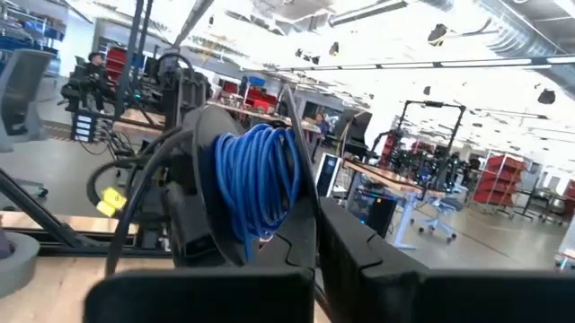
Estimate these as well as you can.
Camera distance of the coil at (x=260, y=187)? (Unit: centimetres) 11 centimetres.
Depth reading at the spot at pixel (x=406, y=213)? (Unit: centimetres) 348 centimetres.
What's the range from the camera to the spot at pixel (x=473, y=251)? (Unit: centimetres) 396 centimetres.
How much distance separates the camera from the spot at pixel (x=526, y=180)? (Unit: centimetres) 530 centimetres.
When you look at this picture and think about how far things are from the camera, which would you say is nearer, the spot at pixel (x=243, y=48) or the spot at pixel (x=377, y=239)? The spot at pixel (x=377, y=239).
